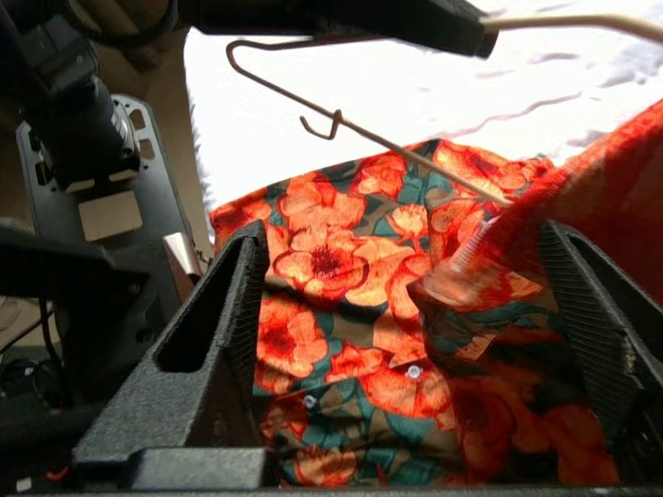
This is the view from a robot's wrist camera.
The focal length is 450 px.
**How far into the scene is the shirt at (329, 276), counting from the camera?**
19.0in

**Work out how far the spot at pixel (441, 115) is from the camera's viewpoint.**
20.9in

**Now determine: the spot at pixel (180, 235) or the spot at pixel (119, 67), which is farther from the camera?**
The spot at pixel (119, 67)

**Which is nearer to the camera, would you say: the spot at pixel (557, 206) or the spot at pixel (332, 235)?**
The spot at pixel (557, 206)

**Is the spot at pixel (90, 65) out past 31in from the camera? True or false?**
False

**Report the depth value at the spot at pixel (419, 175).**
20.0in

